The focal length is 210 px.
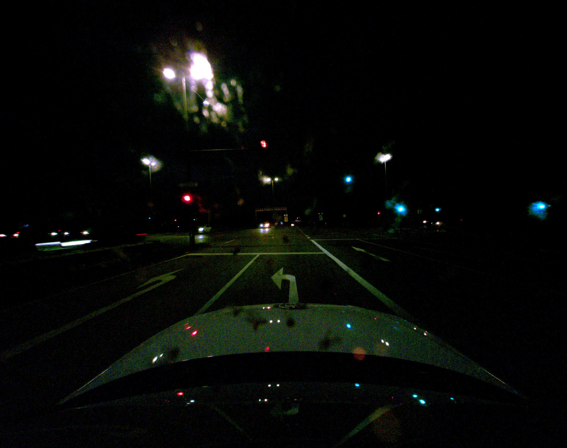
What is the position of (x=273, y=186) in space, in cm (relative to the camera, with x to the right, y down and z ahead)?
(-328, -819, 4855)

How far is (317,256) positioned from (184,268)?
5330mm

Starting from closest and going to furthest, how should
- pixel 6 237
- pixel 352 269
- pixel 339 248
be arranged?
pixel 352 269 → pixel 339 248 → pixel 6 237

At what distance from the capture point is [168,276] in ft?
20.4

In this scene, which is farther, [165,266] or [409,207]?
[409,207]

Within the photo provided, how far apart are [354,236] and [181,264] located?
54.2 feet

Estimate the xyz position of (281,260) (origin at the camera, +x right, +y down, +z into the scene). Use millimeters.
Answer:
(-239, 1506, 8652)

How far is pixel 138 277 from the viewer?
630cm

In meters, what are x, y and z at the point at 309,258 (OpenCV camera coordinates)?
(0.94, 1.49, 9.08)

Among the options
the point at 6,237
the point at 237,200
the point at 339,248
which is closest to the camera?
the point at 339,248

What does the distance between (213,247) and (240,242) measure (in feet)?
10.3

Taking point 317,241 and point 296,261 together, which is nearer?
point 296,261

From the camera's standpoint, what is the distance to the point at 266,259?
891 cm

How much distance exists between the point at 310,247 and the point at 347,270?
6132mm

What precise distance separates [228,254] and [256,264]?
314cm

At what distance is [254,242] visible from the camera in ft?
56.5

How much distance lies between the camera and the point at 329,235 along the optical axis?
23533 millimetres

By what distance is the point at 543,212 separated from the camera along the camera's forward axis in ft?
157

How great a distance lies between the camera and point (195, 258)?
966 centimetres

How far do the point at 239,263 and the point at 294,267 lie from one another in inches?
91.1

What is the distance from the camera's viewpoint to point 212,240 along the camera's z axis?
19.6 m

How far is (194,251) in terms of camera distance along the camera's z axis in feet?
39.9

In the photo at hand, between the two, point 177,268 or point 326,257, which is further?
point 326,257
